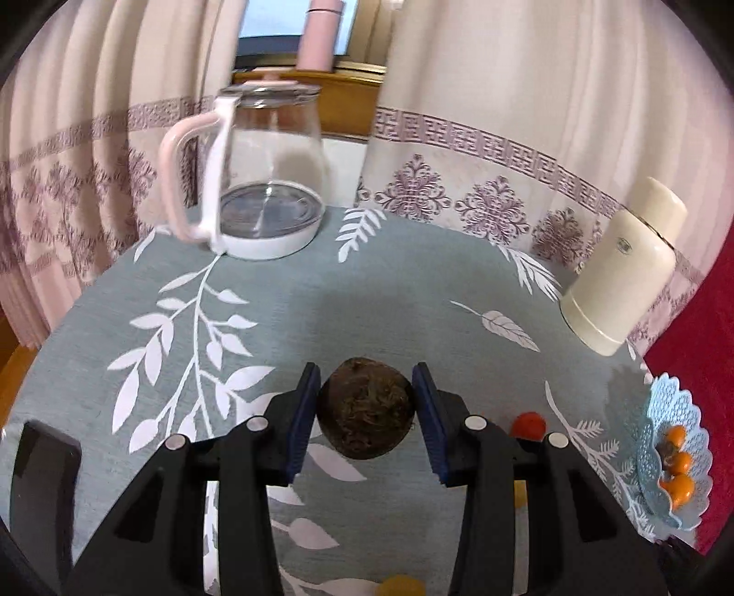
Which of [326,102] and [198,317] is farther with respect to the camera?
[326,102]

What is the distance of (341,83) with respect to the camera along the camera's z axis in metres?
0.366

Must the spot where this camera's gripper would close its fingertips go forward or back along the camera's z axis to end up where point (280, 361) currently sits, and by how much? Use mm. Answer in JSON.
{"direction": "forward", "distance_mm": 72}

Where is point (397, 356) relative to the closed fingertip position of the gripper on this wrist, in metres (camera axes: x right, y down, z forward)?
(0.028, 0.011, 0.099)

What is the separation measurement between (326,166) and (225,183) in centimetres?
26.4

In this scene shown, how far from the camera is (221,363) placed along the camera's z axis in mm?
188

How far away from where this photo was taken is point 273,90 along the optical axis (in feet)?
0.629

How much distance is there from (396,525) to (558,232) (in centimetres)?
58.6

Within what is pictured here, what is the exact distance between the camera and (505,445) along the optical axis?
0.214ft

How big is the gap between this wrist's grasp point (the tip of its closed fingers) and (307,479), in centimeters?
8.1

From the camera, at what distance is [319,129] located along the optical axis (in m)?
0.269

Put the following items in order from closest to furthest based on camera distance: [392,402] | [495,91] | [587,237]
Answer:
[392,402] → [495,91] → [587,237]

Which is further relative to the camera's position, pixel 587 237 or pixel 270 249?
pixel 587 237

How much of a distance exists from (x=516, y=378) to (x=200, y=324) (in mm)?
284

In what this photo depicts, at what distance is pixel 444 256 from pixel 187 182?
461mm

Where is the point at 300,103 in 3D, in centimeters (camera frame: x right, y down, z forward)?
(-6.1, -18.8, 21.7)

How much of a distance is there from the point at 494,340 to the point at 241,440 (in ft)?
0.832

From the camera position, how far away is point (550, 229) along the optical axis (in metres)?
0.484

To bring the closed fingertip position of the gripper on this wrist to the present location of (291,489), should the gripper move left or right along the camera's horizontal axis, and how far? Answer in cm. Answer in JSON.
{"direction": "left", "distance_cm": 4.2}

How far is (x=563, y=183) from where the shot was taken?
16.68 inches

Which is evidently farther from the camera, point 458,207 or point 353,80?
point 458,207

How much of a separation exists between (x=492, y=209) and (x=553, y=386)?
33.9 cm

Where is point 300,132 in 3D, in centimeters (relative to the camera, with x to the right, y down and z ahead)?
(-6.6, -17.4, 24.9)

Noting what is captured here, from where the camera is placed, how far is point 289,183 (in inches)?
10.98

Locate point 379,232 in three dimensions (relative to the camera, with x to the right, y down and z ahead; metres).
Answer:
(0.021, -0.092, 0.376)

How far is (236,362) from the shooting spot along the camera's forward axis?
7.57 inches

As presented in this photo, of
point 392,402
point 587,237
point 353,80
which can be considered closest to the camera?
point 392,402
